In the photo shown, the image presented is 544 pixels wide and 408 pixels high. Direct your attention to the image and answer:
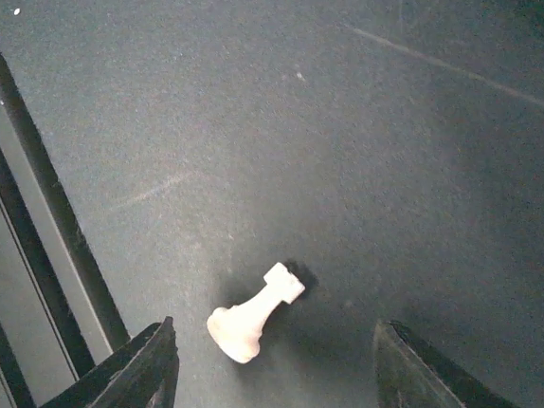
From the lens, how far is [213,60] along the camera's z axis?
0.116 metres

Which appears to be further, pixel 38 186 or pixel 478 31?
pixel 38 186

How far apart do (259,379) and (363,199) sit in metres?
0.064

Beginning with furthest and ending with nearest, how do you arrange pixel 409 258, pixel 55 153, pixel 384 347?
pixel 55 153
pixel 409 258
pixel 384 347

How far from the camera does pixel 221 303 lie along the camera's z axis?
0.117 metres

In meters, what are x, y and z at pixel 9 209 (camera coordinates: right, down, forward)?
(-0.095, 0.002, 0.131)

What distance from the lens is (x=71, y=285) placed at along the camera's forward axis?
0.411 ft

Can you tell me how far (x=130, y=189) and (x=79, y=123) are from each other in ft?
0.097

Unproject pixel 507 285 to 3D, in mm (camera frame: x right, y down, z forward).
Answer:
(65, 22, 102)

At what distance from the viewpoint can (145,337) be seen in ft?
0.257

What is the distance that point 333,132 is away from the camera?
0.361 feet

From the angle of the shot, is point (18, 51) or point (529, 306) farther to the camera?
point (18, 51)

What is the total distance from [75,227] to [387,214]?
0.104m

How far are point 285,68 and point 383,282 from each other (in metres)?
0.069

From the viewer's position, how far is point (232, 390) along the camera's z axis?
117 millimetres

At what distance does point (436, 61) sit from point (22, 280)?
0.499 ft

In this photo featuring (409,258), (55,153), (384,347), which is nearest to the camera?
(384,347)

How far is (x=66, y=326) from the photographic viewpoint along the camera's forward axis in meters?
0.126

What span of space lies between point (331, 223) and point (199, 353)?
0.196 feet

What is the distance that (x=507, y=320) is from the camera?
10.2 centimetres

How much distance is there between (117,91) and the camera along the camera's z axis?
12.3 centimetres

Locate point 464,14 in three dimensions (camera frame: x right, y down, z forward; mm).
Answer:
(53, -52, 103)
